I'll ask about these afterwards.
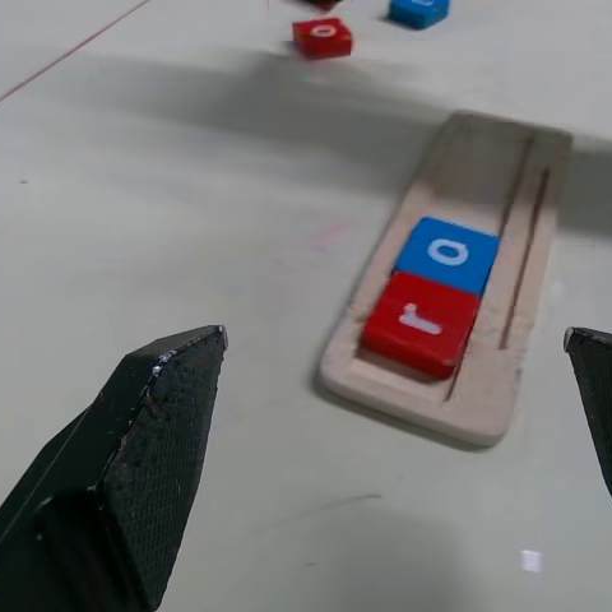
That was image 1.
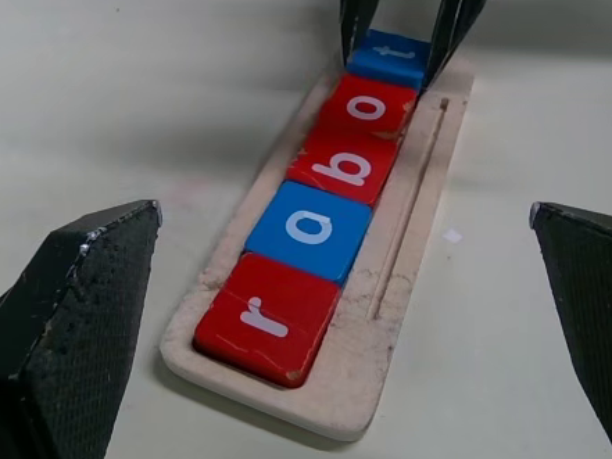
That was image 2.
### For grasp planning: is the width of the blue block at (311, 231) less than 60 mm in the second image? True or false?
true

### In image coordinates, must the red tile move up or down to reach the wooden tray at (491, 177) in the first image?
up

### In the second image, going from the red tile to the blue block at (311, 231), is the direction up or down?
up

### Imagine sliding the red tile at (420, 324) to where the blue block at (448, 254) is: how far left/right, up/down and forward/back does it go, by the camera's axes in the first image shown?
13 mm right, 25 mm up, 21 mm forward

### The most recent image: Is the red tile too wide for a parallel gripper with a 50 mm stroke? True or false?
false

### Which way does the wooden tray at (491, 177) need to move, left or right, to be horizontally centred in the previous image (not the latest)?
left

